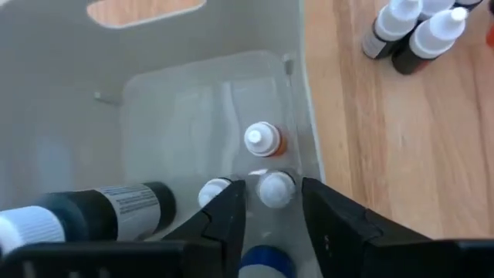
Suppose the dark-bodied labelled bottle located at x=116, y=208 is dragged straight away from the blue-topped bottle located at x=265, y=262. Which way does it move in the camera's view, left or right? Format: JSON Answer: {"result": "left"}
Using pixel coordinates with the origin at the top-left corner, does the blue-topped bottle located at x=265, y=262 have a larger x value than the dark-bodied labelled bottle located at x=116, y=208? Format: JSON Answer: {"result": "yes"}
